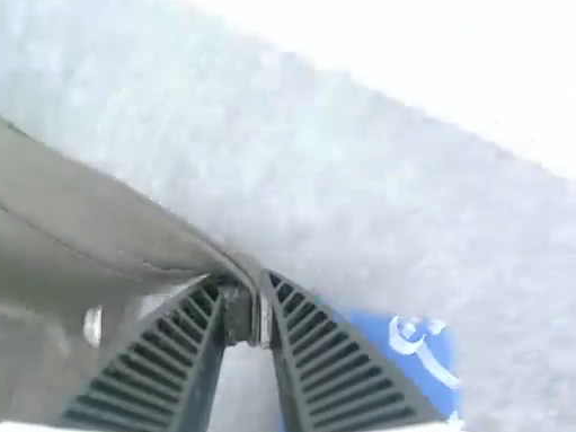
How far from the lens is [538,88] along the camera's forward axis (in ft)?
1.661

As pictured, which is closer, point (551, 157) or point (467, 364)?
point (467, 364)

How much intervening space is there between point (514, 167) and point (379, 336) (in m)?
0.277

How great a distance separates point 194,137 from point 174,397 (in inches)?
14.20

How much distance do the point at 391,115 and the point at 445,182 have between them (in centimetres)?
8.7

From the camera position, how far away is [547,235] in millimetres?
519

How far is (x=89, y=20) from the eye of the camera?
1.476 feet

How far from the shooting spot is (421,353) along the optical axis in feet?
1.258

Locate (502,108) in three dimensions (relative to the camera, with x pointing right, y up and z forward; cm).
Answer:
(22.0, 11.0, 53.0)

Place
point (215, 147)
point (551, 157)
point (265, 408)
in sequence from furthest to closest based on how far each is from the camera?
point (551, 157) > point (215, 147) > point (265, 408)

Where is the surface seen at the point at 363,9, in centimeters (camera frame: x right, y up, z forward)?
(6.9, 19.0, 46.5)

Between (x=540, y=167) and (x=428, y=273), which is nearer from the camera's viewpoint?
(x=428, y=273)

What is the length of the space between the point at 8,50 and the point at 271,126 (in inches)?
8.99

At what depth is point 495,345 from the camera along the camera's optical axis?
43.9cm

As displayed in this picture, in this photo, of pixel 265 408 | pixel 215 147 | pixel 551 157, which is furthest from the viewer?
pixel 551 157

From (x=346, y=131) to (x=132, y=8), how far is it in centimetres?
23.4

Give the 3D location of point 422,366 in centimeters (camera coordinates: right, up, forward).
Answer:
(9.6, -10.8, 37.8)

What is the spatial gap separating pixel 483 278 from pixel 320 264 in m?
0.158

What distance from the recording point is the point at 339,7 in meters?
0.467

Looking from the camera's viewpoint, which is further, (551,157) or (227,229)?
(551,157)

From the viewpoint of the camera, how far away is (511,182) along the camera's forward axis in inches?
21.11

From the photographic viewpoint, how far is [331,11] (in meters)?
0.471

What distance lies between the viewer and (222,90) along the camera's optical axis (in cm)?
46.6
